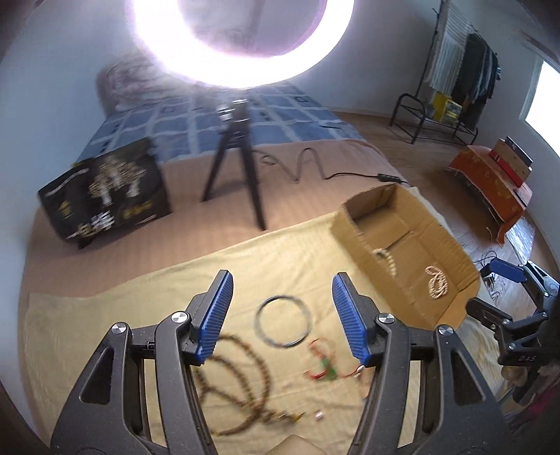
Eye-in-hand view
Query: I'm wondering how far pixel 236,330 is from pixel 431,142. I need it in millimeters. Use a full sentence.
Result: Going straight from pixel 431,142 to pixel 236,330 covers 2350 millimeters.
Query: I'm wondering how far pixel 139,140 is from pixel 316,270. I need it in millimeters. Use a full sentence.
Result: Going straight from pixel 316,270 to pixel 139,140 covers 326 millimeters.
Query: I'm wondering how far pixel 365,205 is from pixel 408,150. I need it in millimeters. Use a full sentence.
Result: Going straight from pixel 408,150 to pixel 365,205 covers 1440 millimeters.
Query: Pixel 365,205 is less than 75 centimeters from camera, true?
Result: yes
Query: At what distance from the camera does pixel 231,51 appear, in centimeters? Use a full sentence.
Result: From the viewpoint of this photo, pixel 231,51 is 17.4 centimeters away.
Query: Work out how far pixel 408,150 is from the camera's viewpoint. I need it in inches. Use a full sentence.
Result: Pixel 408,150 appears at a camera distance of 55.5 inches.
